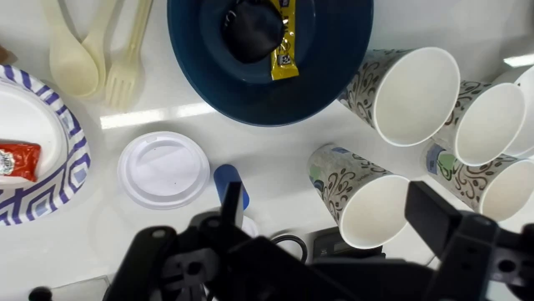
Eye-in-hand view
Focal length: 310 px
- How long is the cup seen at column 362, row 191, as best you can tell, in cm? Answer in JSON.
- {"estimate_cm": 11.5}
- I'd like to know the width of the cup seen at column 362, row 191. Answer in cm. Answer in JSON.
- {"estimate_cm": 7.8}
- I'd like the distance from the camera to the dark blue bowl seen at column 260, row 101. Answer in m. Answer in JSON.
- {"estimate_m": 0.310}
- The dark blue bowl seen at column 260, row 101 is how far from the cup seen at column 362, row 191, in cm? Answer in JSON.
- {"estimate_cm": 13.7}
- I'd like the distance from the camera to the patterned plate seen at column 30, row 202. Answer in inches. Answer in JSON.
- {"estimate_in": 11.2}
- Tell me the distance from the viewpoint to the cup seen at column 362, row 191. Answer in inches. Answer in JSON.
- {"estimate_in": 12.1}
